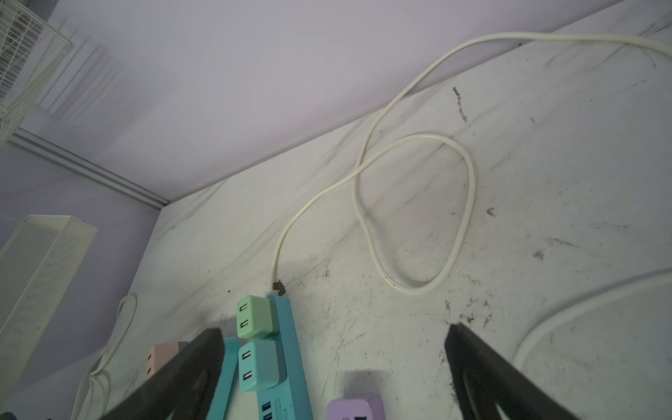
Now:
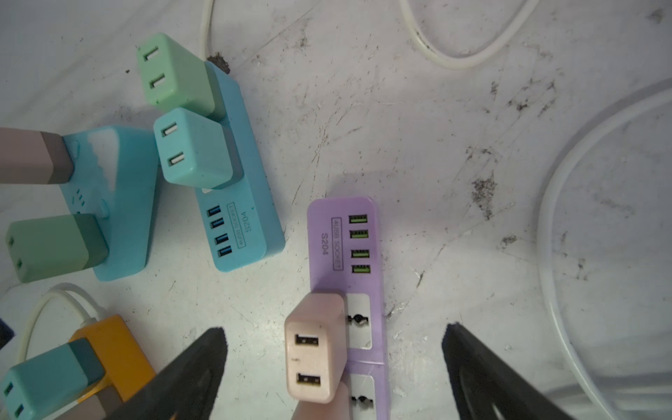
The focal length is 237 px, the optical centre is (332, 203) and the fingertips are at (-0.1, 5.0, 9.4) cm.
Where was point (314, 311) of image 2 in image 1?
out of view
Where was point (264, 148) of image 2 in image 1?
[303, 348]
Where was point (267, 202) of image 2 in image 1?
[303, 397]
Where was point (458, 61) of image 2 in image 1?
[417, 289]
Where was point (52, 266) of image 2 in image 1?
out of view
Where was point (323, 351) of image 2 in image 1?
out of view
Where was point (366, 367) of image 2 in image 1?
out of view
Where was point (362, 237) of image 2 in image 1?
out of view
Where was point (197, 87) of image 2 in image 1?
[264, 321]
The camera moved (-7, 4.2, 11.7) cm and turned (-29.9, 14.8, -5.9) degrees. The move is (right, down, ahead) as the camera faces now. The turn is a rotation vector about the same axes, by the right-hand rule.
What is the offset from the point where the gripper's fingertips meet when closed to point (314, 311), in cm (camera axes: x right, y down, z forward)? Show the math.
Match in image 1: out of view, so can't triangulate
Estimated depth ≈ 13.0 cm
Right of the camera ≈ -1.0 cm
Down from the camera ≈ 5.6 cm
From the fingertips = (right, down, depth) - fingertips = (-1.0, 5.6, 13.0) - (-0.1, 5.0, 9.4) = (-0.9, 0.6, 3.6) cm
Is that point where the fingertips would close? no
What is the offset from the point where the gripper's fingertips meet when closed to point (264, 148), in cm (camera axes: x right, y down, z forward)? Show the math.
Match in image 1: (303, 348)
Lens distortion: small, but non-square pixels can throw off triangulation
Estimated depth ≈ 21.3 cm
Right of the camera ≈ -6.1 cm
Down from the camera ≈ -4.6 cm
From the fingertips = (right, down, depth) - fingertips = (-6.1, -4.6, 21.3) - (-0.1, 5.0, 9.4) = (-6.0, -9.6, 11.9) cm
Is that point where the fingertips would close? no
